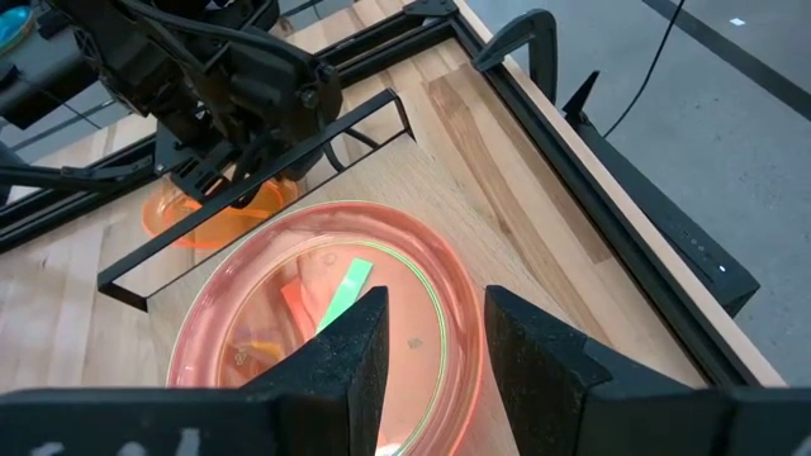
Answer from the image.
Q: How far is the orange plate at (257, 310) laterally from where the fingertips are? (in inches) No need to be exact.
A: 3 in left
Q: If we only count the gripper's forward direction, how far is the orange plate at (257, 310) from the fingertips? (in inches) No need to be exact.
A: 4 in
